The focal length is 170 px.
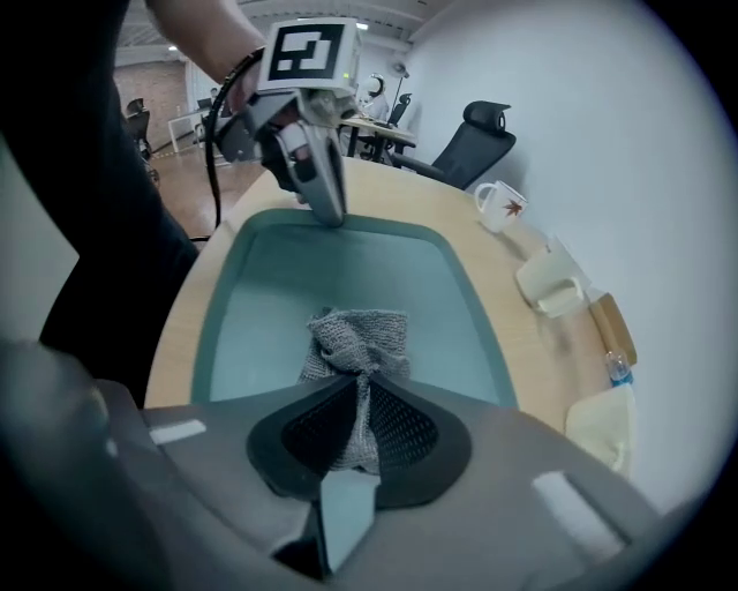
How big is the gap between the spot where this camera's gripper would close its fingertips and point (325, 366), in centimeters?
2.5

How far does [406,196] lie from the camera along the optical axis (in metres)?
0.294

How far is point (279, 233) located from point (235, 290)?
0.253 ft

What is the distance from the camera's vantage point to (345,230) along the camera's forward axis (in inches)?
7.71

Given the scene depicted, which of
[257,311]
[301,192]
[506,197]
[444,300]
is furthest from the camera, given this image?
[506,197]

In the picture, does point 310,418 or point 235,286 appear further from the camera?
point 235,286

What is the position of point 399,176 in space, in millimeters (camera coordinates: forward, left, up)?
(350, -72, 264)

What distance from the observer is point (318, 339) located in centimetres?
11.8

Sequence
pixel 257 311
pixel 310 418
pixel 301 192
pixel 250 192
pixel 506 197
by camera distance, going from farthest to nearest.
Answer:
pixel 506 197 > pixel 250 192 > pixel 301 192 > pixel 257 311 > pixel 310 418

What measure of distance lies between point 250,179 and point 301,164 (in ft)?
7.207

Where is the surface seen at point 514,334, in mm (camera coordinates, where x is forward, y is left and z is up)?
(172, -180, -52)

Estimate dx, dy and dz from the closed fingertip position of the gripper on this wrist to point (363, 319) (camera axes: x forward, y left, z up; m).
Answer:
(0.017, -0.004, 0.033)

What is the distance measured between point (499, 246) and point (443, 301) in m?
0.240

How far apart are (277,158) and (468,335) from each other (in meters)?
0.256

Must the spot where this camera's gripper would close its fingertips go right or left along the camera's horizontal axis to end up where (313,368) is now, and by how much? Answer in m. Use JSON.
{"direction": "left", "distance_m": 0.033}

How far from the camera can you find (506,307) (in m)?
0.195

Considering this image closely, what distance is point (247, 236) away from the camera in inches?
6.08

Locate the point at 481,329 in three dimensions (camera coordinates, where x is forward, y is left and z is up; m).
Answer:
(0.159, -0.117, -0.039)

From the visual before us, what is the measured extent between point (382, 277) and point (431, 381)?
4.05 inches

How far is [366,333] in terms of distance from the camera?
0.401 feet

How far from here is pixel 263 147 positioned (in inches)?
4.84

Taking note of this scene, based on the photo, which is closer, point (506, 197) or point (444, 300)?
point (444, 300)

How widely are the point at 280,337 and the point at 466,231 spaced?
0.324m

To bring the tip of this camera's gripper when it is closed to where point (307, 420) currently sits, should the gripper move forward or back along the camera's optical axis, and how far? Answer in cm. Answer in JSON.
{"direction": "back", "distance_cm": 4.9}

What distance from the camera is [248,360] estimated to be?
10.2cm

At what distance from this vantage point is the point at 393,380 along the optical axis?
0.310 feet

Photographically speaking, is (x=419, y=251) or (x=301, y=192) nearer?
(x=301, y=192)
